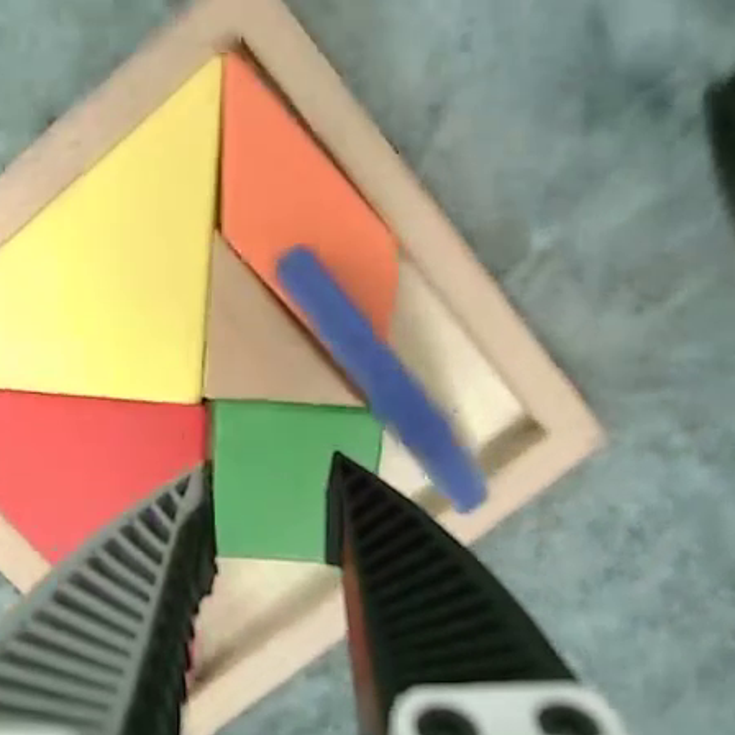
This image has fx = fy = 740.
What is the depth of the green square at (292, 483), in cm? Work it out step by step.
Physical size ≈ 3.4 cm
Opposite edges: (288, 559), (297, 404)
Size in pixels = √((297 - 288)² + (559 - 404)²) = 155 px
Depth = focal length · physical size / size in pixels = 740 · 3.4 / 155 = 16.2 cm
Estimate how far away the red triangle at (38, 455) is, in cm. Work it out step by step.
Physical size ≈ 3.4 cm
Opposite edges: (31, 545), (43, 396)
Size in pixels = √((43 - 31)² + (545 - 396)²) = 149 px
Depth = focal length · physical size / size in pixels = 740 · 3.4 / 149 = 16.9 cm
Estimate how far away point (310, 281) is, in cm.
14.8
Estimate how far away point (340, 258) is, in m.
0.150
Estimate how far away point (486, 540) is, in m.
0.171
